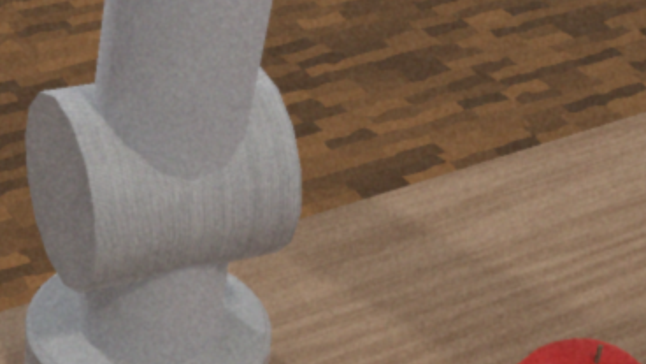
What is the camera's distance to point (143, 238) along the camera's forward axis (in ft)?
2.732

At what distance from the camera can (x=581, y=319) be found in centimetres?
102.7

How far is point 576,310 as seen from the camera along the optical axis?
1.033m

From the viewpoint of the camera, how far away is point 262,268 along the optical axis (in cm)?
103.2

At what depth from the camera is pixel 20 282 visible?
195.3 cm

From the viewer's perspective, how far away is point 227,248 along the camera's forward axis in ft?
2.836

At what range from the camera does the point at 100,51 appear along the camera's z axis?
820 millimetres

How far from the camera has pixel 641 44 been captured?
8.300 ft

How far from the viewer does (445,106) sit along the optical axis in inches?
92.11
